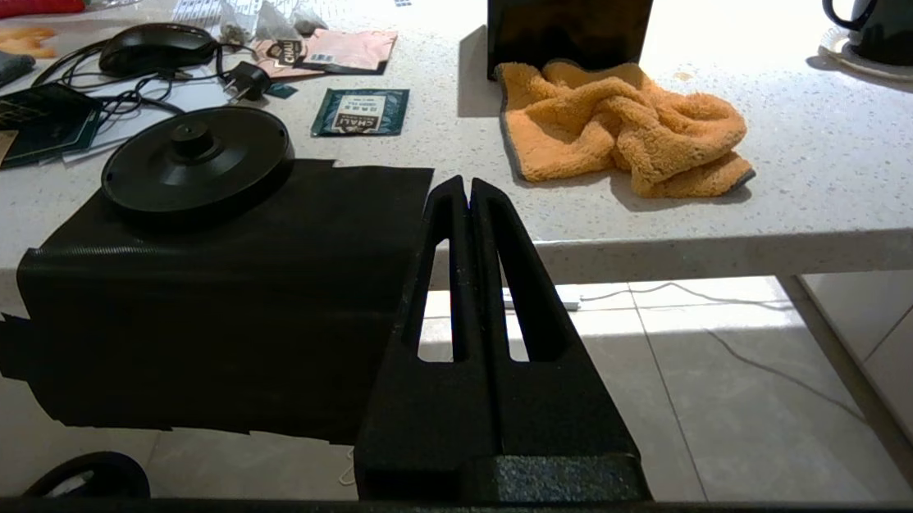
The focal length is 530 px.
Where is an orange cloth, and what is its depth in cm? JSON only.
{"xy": [594, 122], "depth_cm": 37.7}
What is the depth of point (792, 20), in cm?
53.3
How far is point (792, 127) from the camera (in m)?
0.401
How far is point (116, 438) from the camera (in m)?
1.078
